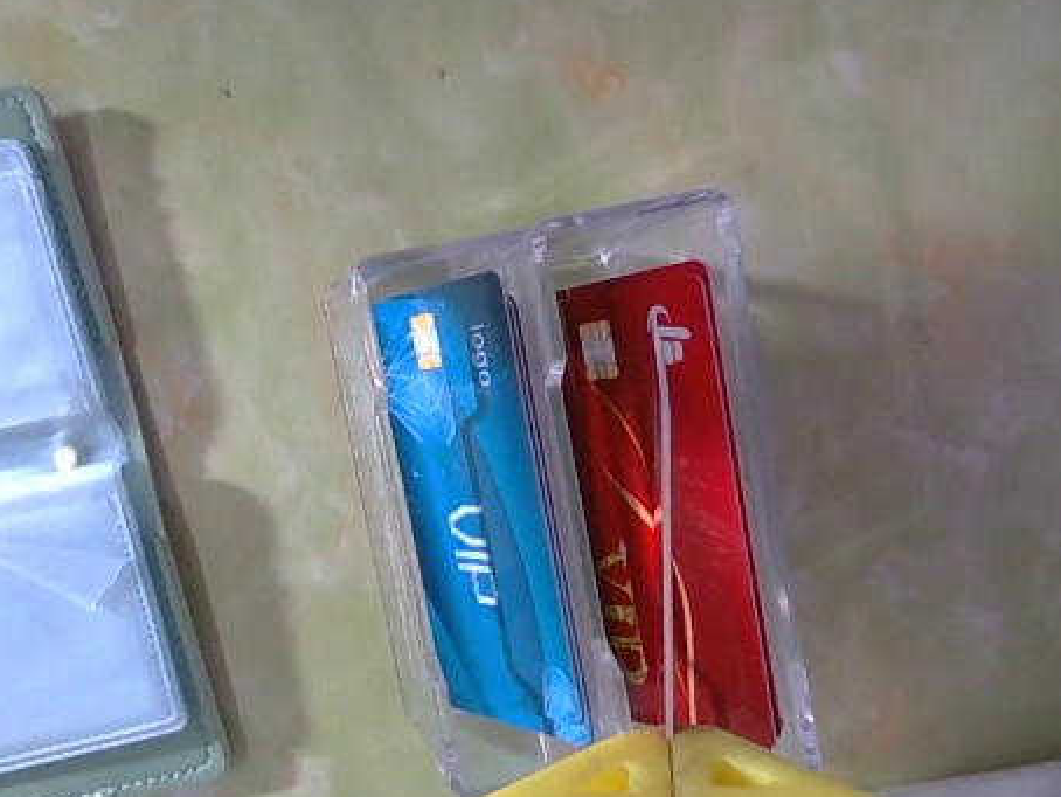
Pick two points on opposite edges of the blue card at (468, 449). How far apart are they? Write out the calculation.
Actual size ≈ 8.9 cm
Endpoints: (439, 288), (518, 725)
Size in the image = √((518 − 439)² + (725 − 288)²) = 444 px
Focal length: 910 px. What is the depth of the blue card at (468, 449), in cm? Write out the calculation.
Depth = focal length × actual size ÷ size in the image = 910 × 8.9 ÷ 444 = 18.2 cm
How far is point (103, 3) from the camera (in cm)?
19.7
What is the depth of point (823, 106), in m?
0.21
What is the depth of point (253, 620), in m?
0.21
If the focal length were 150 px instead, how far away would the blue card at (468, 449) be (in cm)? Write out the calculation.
Depth = focal length × actual size ÷ size in the image = 150 × 8.9 ÷ 444 = 3.0 cm
